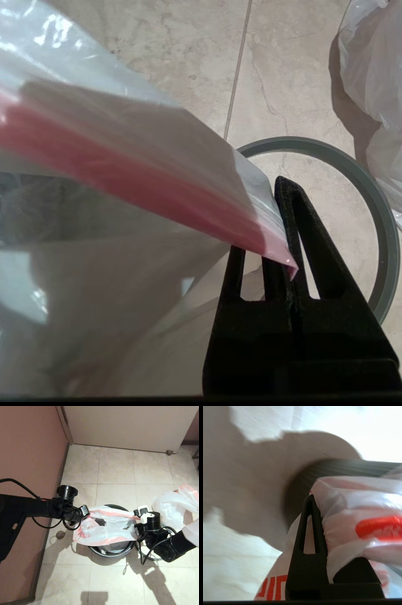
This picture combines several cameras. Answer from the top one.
**What's the range from the camera to pixel [293, 134] (centimeters)?**
38

**Say the depth of pixel [389, 55]. Report lengths in centimeters.**
29

**Distance of pixel [263, 30] from the lens (centimeters)?**
39

**How far back from the lens is pixel [149, 57] (centimeters)?**
37

**How far are pixel [263, 30] and pixel [389, 55] from each other (centimeters)?**
15

**Let me know the depth of pixel [143, 23]. Report lengths in centimeters.**
37

**From this vantage point, how far off is pixel [359, 135] (centimeters)?**
39

**how far apart pixel [345, 170] and pixel [149, 57]
Report lengths in centimeters.**
24

